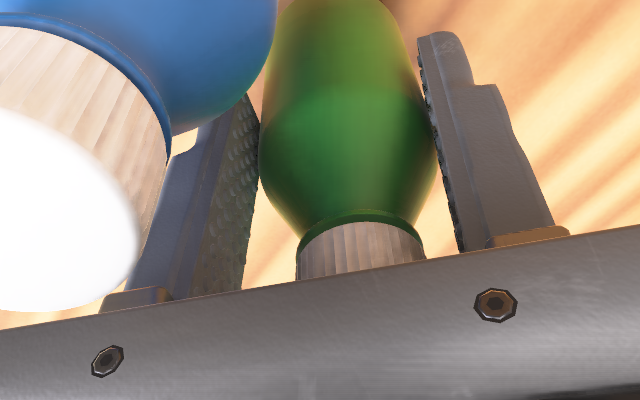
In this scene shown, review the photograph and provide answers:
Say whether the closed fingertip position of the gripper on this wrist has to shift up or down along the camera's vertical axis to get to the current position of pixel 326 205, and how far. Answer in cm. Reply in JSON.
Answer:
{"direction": "down", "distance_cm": 3.2}

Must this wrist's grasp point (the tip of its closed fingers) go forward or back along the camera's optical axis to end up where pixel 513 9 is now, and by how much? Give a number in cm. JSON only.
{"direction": "forward", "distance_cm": 3.5}

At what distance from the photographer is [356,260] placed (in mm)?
99

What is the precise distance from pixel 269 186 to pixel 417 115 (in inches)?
1.58

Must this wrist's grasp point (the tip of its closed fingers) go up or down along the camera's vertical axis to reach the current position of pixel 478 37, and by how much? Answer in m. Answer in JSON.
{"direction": "up", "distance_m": 0.027}

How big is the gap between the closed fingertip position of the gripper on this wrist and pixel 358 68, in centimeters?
1.9

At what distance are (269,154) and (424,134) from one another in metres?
0.038

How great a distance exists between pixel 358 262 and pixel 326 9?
9.4 centimetres

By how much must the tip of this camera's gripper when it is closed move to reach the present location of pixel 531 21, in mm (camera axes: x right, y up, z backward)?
(70, 32, -38)

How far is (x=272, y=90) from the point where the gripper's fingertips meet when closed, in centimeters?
1.8

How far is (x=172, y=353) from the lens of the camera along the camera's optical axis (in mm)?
70

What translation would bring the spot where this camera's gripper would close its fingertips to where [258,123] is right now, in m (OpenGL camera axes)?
(-0.022, -0.008, -0.006)

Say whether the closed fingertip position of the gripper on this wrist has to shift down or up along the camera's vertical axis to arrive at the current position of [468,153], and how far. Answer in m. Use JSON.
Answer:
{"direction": "down", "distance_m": 0.022}

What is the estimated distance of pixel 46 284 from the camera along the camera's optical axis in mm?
62

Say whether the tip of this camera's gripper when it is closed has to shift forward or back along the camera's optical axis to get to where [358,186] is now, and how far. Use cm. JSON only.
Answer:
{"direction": "back", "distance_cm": 3.5}

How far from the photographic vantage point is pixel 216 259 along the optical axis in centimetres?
11.0

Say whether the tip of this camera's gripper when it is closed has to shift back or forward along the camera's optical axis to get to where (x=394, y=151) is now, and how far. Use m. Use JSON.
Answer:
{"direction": "back", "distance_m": 0.029}

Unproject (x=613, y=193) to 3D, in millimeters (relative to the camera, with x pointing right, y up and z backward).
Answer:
(133, 3, -245)

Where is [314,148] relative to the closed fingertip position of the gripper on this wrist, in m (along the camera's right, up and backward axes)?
(-0.006, -0.019, 0.029)

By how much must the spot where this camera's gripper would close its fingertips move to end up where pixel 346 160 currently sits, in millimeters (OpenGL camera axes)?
(1, -22, 33)
